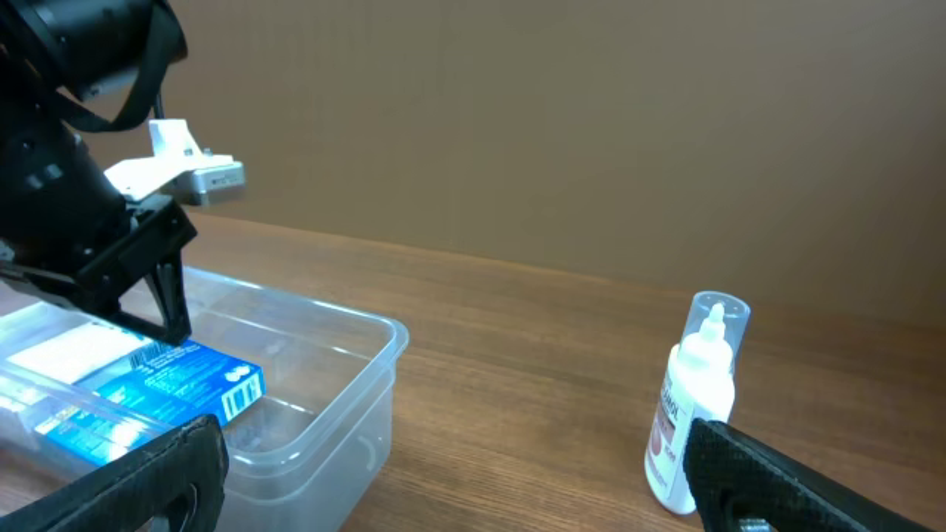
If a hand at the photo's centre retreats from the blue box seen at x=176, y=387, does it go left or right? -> Right.
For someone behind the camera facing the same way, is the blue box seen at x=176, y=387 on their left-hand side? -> Yes.
